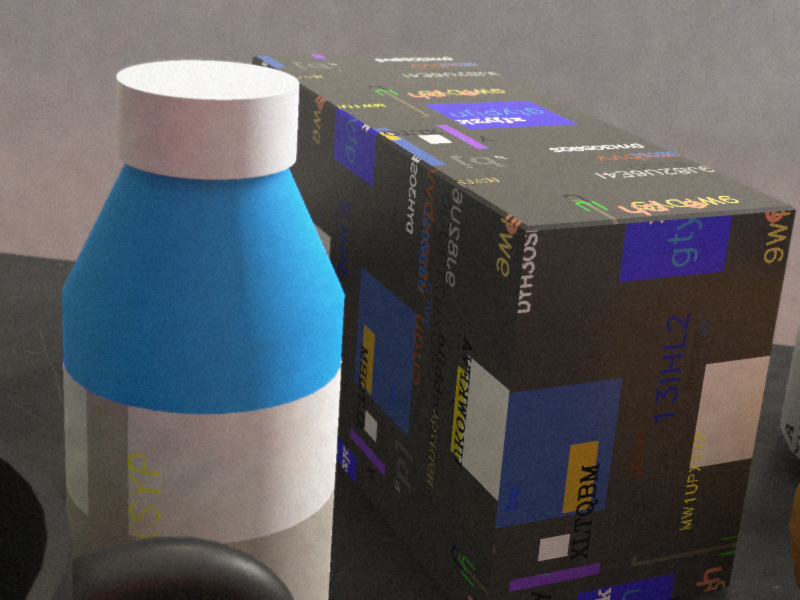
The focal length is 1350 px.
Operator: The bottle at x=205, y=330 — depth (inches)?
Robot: 8.5
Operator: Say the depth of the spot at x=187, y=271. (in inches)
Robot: 8.5
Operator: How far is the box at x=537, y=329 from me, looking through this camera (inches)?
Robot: 10.5
